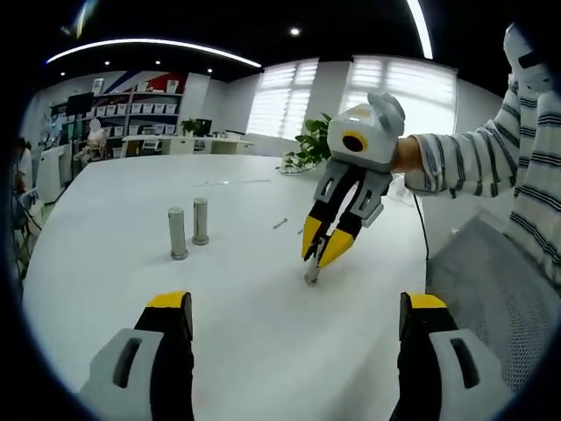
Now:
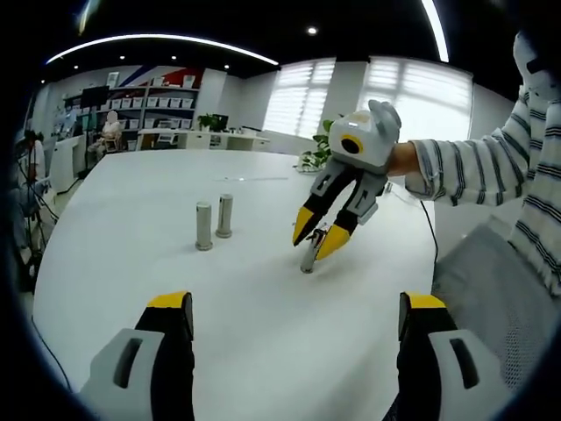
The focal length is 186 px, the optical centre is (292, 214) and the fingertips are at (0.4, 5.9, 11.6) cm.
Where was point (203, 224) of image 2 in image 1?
[177, 232]
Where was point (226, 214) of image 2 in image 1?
[201, 220]
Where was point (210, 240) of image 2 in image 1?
[186, 248]
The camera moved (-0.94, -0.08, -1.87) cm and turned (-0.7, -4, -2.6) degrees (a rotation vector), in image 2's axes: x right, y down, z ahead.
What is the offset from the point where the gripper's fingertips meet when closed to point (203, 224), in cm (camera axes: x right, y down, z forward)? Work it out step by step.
Same point in image 1: (177, 232)
Lens distortion: too large to triangulate
Depth ≈ 22.0 cm
Right of the camera ≈ -11.4 cm
Down from the camera ≈ 1.4 cm
From the fingertips = (right, down, depth) - fingertips = (-11.4, 1.4, 22.0) - (0.4, 5.9, 11.6) = (-11.8, -4.5, 10.4) cm
Between the fingers? no
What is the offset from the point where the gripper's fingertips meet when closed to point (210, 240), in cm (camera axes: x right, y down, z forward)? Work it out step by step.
Same point in image 1: (186, 248)
Lens distortion: too large to triangulate
Depth ≈ 23.9 cm
Right of the camera ≈ -11.3 cm
Down from the camera ≈ 3.7 cm
From the fingertips = (right, down, depth) - fingertips = (-11.3, 3.7, 23.9) - (0.4, 5.9, 11.6) = (-11.7, -2.2, 12.3) cm
Between the fingers? no
